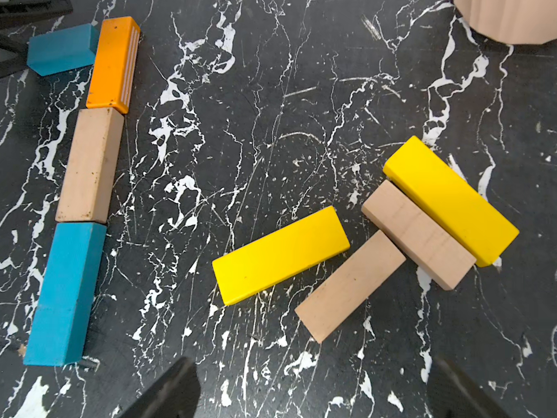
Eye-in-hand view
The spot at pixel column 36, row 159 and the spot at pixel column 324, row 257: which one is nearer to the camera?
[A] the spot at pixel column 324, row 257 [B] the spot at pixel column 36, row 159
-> [A] the spot at pixel column 324, row 257
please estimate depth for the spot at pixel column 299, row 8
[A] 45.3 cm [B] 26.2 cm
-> [B] 26.2 cm
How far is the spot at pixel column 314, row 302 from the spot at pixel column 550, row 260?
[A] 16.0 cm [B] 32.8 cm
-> [A] 16.0 cm
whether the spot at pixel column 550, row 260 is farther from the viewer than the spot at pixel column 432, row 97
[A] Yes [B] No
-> [B] No
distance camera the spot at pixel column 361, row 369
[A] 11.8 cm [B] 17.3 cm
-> [B] 17.3 cm
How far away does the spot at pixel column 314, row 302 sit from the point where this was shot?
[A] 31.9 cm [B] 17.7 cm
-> [B] 17.7 cm
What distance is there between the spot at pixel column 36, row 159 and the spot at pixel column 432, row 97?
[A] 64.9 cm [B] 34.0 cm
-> [B] 34.0 cm
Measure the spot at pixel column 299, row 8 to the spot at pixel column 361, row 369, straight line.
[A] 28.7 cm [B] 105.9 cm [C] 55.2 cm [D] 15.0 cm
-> [A] 28.7 cm
